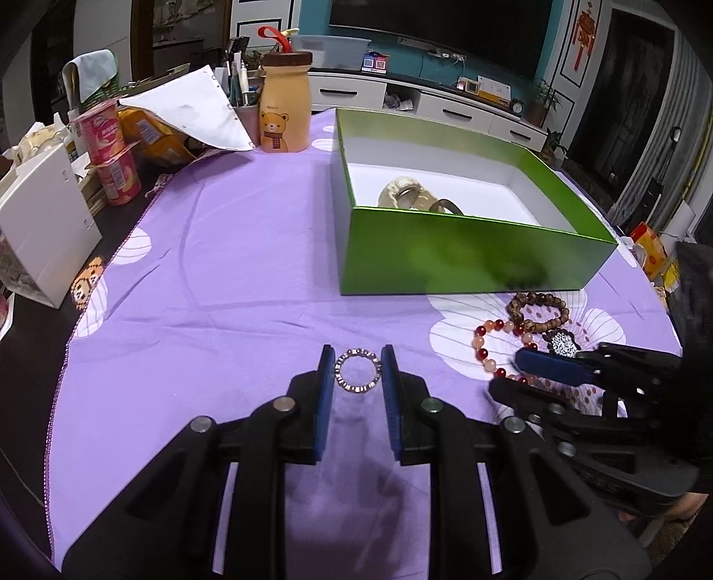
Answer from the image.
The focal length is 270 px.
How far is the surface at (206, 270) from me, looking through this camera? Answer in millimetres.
185 millimeters
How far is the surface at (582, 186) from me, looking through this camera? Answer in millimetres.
1901 millimeters
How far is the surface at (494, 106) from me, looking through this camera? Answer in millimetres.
1519 millimeters
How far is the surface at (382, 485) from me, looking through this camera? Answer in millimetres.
113 millimeters
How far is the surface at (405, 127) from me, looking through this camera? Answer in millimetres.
284 millimeters
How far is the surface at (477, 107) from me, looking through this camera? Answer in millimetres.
1517 millimeters
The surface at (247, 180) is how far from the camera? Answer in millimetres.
270 millimeters
